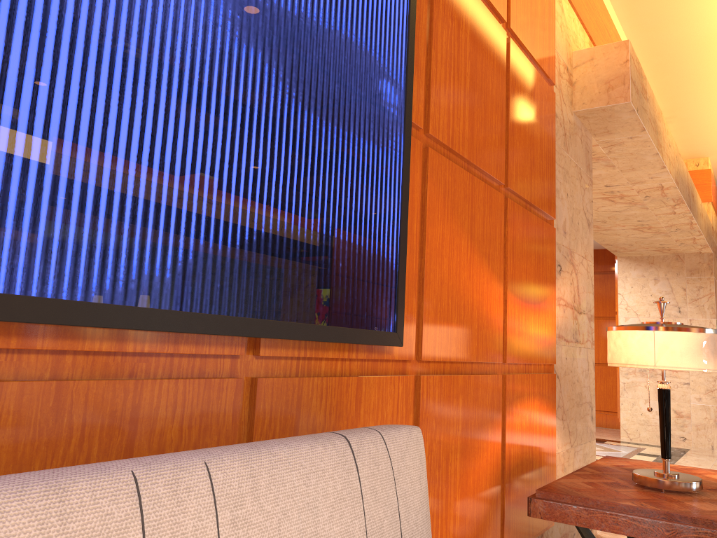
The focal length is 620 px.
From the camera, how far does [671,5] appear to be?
5.36 metres

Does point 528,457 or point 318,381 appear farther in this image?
point 528,457

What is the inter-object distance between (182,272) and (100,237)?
0.18m

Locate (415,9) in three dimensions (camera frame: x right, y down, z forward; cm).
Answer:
(19, -77, 205)

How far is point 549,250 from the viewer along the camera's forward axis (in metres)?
3.35

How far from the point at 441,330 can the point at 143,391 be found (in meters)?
1.27

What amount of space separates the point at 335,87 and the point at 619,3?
4699 millimetres

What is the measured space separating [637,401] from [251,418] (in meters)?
9.08

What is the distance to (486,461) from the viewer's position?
2.50m

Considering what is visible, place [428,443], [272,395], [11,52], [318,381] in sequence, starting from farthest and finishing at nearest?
[428,443]
[318,381]
[272,395]
[11,52]

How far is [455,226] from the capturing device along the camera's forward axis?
2.37 meters

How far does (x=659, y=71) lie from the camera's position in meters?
6.59

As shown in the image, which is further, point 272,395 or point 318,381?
point 318,381

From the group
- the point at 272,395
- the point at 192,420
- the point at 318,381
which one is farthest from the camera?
the point at 318,381

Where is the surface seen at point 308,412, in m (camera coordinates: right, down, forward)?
(-0.13, 0.43, 1.57)

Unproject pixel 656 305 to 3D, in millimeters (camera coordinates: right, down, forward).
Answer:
(4429, 915, 9224)

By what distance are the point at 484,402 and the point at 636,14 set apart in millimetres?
4495

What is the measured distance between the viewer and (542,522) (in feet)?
9.96

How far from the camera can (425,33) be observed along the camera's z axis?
7.32 ft

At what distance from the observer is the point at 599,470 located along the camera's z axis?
296 centimetres

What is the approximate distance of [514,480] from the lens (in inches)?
108

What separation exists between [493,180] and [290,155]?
151 centimetres

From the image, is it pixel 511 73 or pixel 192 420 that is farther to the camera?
pixel 511 73
